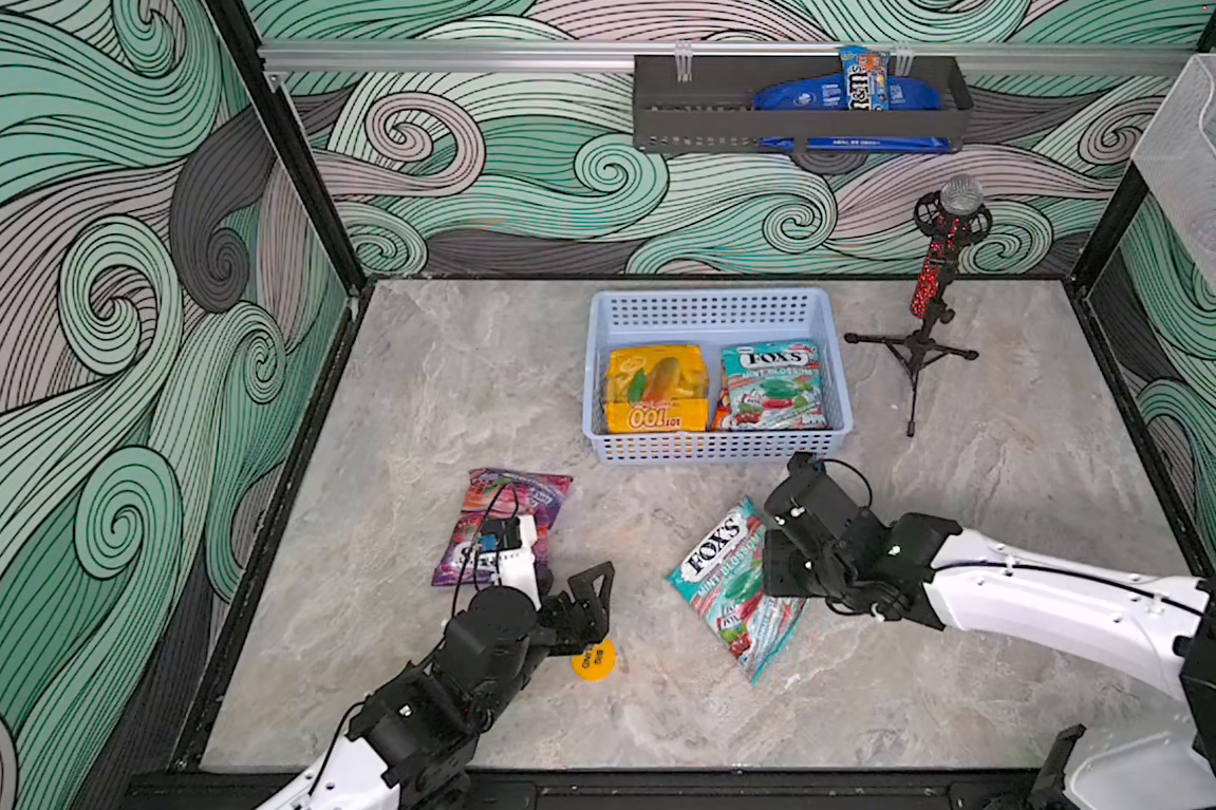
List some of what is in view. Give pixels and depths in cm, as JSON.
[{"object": "red microphone on tripod", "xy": [957, 215], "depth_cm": 96.0}, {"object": "small snack packet on shelf", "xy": [866, 69], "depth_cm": 92.5}, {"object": "blue package on shelf", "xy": [905, 93], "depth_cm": 94.5}]
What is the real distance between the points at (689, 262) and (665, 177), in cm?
16.3
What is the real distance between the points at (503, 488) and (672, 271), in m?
0.481
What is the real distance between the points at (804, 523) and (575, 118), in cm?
67.5
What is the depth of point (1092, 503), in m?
0.985
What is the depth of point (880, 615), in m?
0.603
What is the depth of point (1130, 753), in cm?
56.9
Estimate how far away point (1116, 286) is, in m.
1.195
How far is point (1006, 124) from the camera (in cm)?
106.6
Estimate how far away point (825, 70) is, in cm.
96.8
